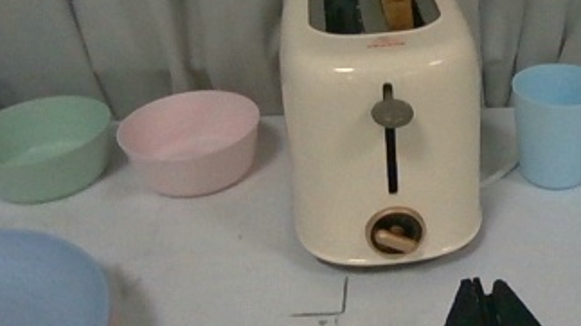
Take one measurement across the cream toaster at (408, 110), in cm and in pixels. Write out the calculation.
True span ≈ 12.4 cm
Edges: (286, 120), (478, 105)
Span in pixels = √((478 - 286)² + (120 - 105)²) = 193 px
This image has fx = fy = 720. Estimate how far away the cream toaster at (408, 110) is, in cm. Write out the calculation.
Depth = focal length × true span / span in pixels = 720 × 12.4 / 193 = 46.3 cm
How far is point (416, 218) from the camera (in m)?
0.469
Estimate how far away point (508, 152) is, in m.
0.640
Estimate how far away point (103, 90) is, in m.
0.673
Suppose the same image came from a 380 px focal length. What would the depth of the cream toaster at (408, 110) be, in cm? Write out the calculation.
Depth = focal length × true span / span in pixels = 380 × 12.4 / 193 = 24.4 cm
